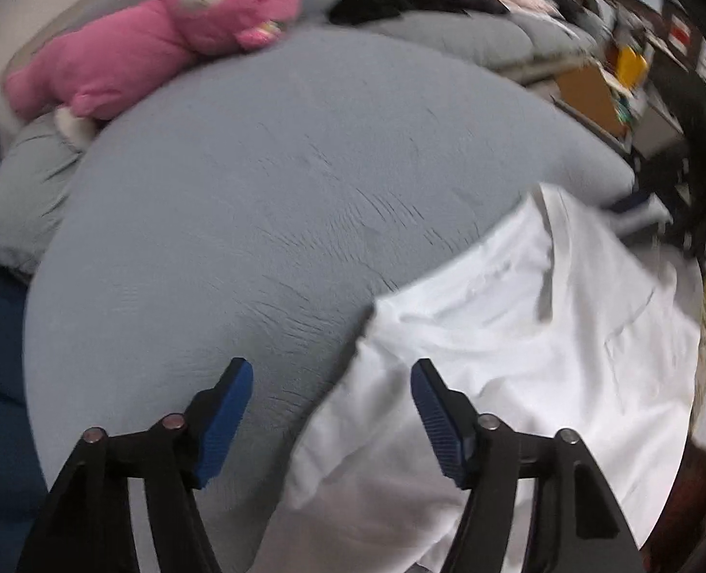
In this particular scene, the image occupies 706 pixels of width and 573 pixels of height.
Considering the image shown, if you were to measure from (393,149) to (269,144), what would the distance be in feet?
0.438

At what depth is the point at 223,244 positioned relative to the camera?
0.233 m

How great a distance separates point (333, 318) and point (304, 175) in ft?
0.464

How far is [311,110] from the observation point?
314mm

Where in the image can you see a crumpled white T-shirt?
[509, 345]

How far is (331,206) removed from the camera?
23.7 centimetres

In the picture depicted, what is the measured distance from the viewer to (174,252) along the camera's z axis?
0.779 ft

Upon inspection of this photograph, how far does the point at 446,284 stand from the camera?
0.605 ft

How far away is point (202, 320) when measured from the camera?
202mm

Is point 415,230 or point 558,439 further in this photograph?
point 415,230

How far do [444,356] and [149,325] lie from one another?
0.737 feet

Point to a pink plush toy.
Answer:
[161, 30]

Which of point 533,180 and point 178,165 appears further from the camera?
point 178,165

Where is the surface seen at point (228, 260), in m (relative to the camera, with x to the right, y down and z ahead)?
(-0.098, -0.021, 0.224)

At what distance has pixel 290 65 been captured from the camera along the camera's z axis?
1.358 ft

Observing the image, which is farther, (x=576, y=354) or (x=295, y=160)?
(x=295, y=160)

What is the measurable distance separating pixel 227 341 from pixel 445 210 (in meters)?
0.188

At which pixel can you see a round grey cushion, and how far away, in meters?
(267, 184), 0.259 meters

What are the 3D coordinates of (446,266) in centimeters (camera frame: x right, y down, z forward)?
(6.3, -1.4, 19.6)

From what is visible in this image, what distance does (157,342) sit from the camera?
19.8 cm
